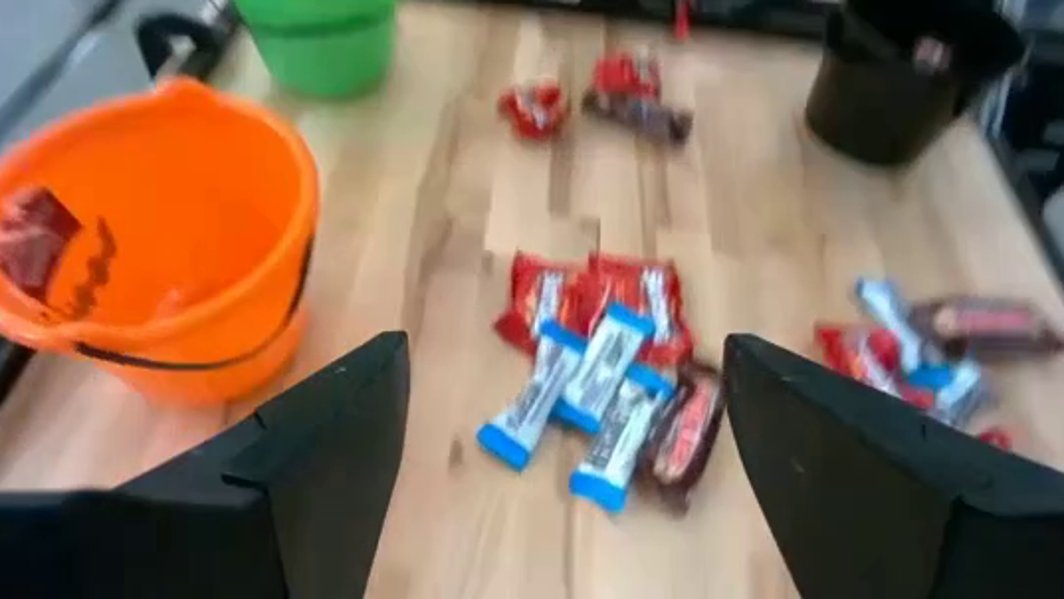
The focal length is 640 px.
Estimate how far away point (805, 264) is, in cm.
49.7
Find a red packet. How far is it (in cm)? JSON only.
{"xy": [541, 280], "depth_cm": 45.4}
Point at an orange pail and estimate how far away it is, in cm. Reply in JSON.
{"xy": [133, 231], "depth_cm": 40.1}
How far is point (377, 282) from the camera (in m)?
0.461
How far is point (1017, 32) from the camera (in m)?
0.499
